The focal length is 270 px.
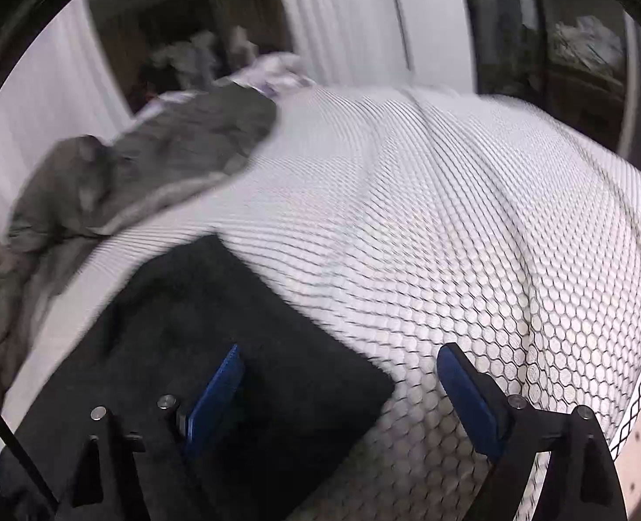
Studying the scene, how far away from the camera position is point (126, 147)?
0.604 m

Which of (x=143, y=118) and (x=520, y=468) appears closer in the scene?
(x=520, y=468)

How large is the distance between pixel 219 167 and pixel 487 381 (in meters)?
0.470

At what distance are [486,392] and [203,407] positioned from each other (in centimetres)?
9.7

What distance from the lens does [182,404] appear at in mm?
72

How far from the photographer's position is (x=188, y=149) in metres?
0.504

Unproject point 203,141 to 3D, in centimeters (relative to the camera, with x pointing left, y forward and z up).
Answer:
(25.4, 50.6, 25.7)

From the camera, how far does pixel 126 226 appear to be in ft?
1.473

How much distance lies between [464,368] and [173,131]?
813 mm

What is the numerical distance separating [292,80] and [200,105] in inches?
17.28

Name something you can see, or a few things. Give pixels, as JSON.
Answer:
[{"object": "dark pants", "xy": [223, 333]}, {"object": "honeycomb cover", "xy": [460, 219]}]

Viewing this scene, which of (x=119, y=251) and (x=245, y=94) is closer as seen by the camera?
(x=119, y=251)

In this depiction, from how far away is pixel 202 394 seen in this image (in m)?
0.080

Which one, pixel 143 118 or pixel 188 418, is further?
pixel 143 118

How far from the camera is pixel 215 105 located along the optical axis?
651mm

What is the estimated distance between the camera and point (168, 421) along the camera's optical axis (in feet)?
0.204

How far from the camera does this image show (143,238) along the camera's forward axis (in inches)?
15.42

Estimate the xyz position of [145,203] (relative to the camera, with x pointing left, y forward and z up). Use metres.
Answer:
(0.340, 0.440, 0.114)
